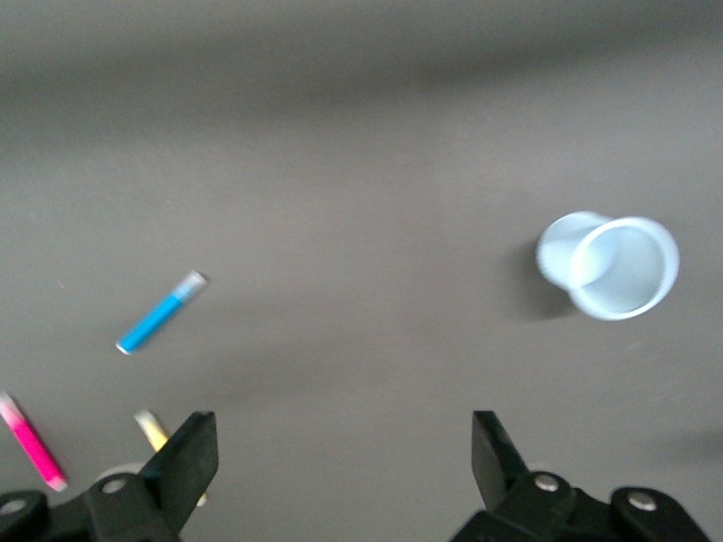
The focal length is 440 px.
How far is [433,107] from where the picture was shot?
1.471 feet

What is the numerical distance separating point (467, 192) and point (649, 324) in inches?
10.13

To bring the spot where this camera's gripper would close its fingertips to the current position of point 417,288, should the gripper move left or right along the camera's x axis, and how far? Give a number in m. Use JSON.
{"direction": "right", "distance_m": 0.070}

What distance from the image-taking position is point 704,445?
20.39 inches

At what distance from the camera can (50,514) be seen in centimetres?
10.1

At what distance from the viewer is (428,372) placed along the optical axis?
20.06 inches

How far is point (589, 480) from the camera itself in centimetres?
53.3

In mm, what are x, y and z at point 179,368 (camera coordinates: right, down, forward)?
(-222, 115, 520)

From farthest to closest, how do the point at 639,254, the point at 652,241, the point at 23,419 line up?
the point at 23,419
the point at 639,254
the point at 652,241

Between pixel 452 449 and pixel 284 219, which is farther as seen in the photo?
pixel 452 449

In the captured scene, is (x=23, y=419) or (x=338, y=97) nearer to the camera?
(x=338, y=97)

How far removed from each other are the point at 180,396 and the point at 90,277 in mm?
174

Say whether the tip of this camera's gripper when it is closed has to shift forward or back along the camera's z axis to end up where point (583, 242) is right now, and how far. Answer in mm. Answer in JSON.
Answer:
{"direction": "forward", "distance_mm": 211}

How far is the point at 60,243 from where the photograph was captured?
1.619 feet

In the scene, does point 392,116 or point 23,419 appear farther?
point 23,419

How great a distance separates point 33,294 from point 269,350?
285mm

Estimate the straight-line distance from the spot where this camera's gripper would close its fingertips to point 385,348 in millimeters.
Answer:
344

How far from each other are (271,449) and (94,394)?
8.96 inches

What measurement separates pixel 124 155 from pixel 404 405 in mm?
423

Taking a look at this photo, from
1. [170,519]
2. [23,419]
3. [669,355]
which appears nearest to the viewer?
[170,519]

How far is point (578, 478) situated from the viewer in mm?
533

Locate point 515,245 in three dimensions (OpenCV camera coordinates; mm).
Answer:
(164, -30, 475)

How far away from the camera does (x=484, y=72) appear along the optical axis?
440mm

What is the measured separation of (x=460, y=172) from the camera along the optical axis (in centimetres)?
46.1

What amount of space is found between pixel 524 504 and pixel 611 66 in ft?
1.560

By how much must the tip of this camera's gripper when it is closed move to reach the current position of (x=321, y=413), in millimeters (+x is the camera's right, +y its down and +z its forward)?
(-41, 110, 362)

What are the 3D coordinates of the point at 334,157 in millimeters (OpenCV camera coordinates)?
(-32, -122, 462)
